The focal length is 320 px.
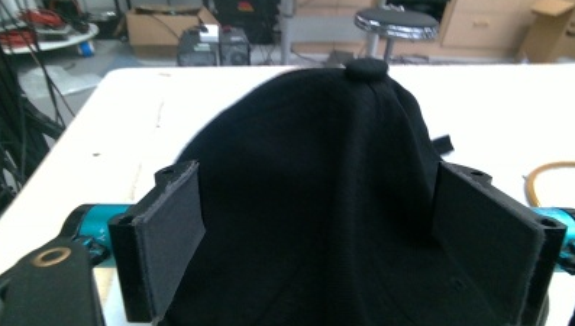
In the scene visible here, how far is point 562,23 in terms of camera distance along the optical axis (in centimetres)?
244.8

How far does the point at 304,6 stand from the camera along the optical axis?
2109 mm

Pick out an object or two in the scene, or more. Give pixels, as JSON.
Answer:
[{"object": "cap", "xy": [320, 207]}]

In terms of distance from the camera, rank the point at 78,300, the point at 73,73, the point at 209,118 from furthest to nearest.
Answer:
the point at 73,73, the point at 209,118, the point at 78,300

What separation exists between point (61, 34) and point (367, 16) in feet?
7.165

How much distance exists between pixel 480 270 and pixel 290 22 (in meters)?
1.888

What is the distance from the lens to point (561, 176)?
0.263 m

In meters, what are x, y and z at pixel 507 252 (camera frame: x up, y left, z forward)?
(-0.021, -0.050, 0.071)

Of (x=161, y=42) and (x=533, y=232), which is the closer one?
(x=533, y=232)

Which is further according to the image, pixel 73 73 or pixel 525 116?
pixel 73 73

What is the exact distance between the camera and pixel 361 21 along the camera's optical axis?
1194 millimetres

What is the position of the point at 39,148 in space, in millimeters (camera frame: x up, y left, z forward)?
(47, 808, 1016)

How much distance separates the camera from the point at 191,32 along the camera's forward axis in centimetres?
159.8

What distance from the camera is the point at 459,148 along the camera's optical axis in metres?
0.290

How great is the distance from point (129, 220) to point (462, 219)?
85mm

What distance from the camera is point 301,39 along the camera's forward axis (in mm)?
1932

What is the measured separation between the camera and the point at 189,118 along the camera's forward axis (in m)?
0.330

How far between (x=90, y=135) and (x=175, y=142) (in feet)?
0.287
